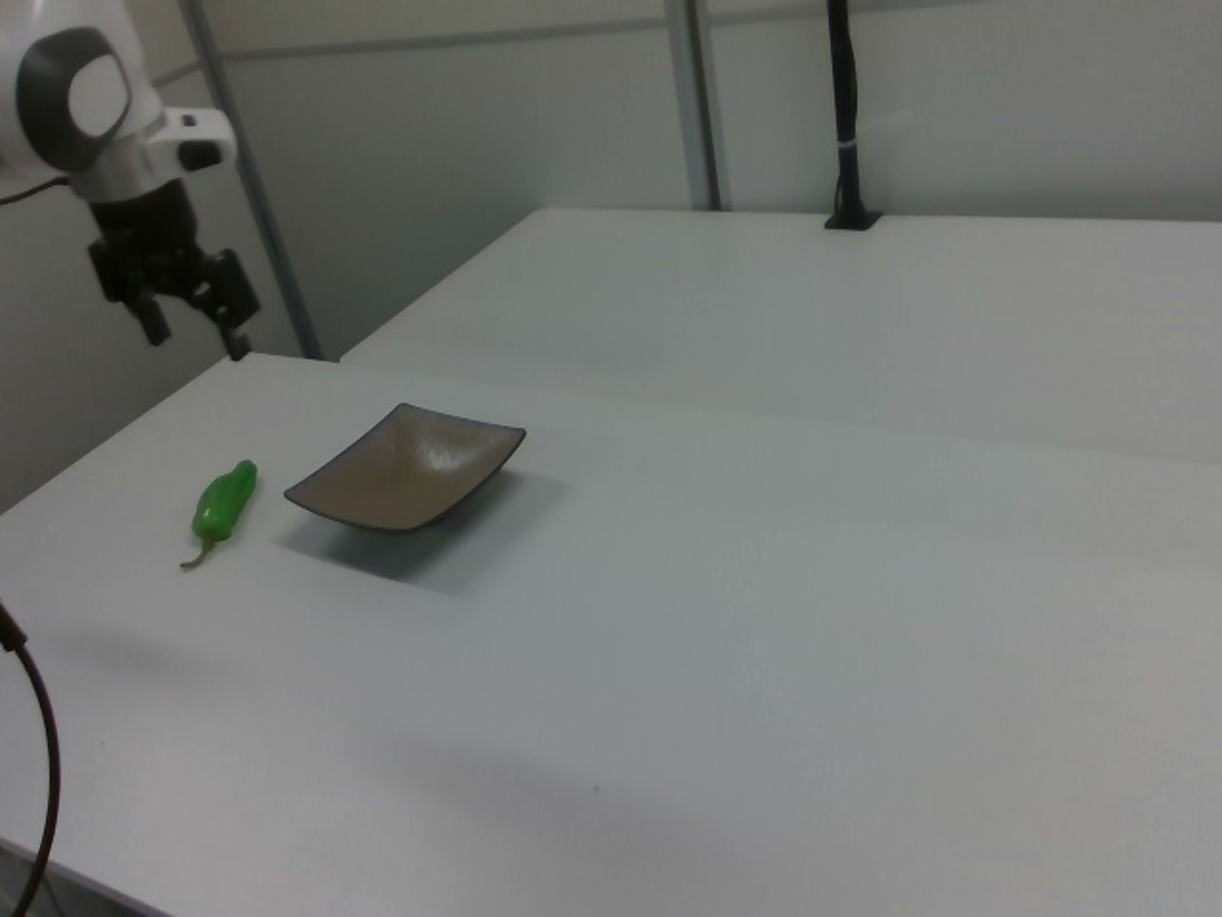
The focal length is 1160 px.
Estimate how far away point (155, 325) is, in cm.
104.9
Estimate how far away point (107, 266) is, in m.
1.005
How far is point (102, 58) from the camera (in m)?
0.803
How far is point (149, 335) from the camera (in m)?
1.046
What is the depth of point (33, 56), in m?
0.762
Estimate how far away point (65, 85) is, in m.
0.770
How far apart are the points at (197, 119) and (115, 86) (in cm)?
11.5
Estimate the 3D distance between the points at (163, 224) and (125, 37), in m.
0.145
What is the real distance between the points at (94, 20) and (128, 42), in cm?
3.6
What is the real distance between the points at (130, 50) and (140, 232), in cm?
14.0
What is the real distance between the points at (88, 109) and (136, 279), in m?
0.219
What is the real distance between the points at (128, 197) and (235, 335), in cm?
14.3
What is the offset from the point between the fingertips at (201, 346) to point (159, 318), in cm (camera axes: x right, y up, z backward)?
-4.0, 2.7, -0.6
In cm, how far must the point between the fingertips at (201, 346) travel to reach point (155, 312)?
5.2
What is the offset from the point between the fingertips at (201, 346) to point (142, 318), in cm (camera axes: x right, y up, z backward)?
-4.9, 2.4, 1.2
